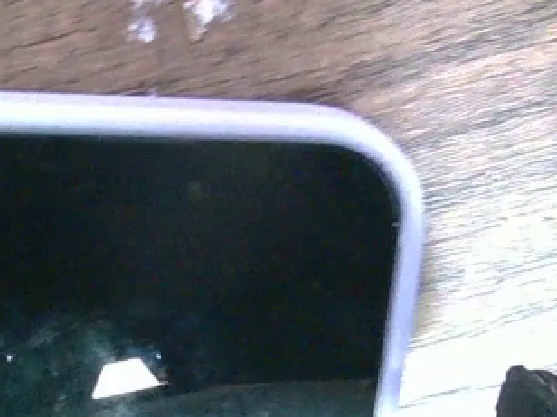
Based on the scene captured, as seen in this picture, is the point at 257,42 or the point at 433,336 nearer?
the point at 257,42

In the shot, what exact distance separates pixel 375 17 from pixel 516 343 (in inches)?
2.30

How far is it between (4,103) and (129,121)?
0.054 ft

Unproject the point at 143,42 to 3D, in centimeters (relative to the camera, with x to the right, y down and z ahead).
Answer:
(-1.8, -2.3, 9.4)

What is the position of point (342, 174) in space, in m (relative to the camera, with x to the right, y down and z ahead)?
(0.008, -0.005, 0.095)

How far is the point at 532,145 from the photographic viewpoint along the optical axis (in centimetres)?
10.9

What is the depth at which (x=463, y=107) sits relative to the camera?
105mm

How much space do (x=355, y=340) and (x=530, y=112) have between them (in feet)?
0.137

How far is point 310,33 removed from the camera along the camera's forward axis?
0.098 meters

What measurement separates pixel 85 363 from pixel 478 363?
0.208 ft

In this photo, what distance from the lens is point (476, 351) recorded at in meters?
0.120

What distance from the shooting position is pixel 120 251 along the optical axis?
0.094 metres

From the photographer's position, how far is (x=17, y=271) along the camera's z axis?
93mm

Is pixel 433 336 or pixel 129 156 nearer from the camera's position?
pixel 129 156

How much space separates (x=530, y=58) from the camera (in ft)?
0.342

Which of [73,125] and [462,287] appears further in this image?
[462,287]

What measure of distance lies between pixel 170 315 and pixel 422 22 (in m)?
0.053

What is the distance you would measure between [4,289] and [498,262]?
74 mm

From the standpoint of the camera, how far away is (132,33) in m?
0.094

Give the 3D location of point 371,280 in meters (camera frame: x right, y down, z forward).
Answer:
(0.013, 0.010, 0.102)

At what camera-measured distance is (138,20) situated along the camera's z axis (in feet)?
0.306
